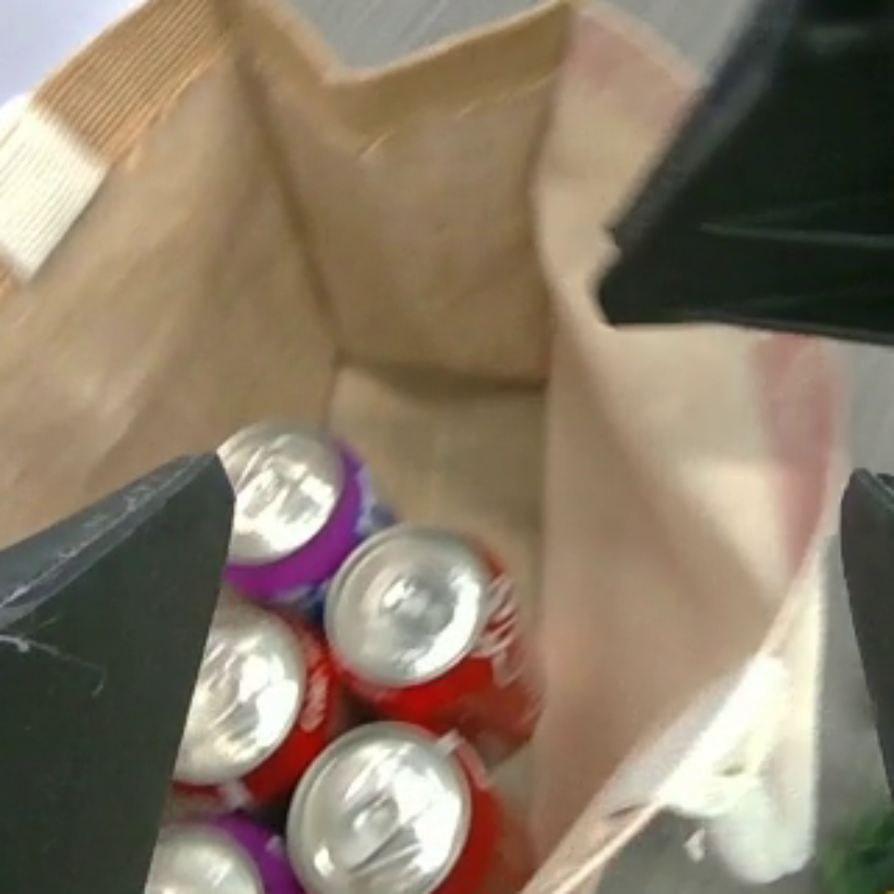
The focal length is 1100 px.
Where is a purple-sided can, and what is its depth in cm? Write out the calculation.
Position in the image: (304, 494)
Opposite edges: (232, 583), (338, 443)
Size in the image = √((338 - 232)² + (583 - 443)²) = 176 px
Real size ≈ 6.0 cm
Distance from the camera = focal length · real size / size in the image = 1100 · 6.0 / 176 = 37.5 cm
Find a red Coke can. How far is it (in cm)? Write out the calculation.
Position in the image: (274, 703)
Opposite edges: (244, 808), (294, 620)
Size in the image = √((294 - 244)² + (808 - 620)²) = 195 px
Real size ≈ 5.9 cm
Distance from the camera = focal length · real size / size in the image = 1100 · 5.9 / 195 = 33.3 cm
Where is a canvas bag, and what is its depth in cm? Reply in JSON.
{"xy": [224, 229], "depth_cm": 38.2}
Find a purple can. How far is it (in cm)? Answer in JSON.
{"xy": [224, 892], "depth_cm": 31.7}
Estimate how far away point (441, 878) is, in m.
0.311
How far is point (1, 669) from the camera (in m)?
0.087
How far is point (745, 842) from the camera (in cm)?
24.7
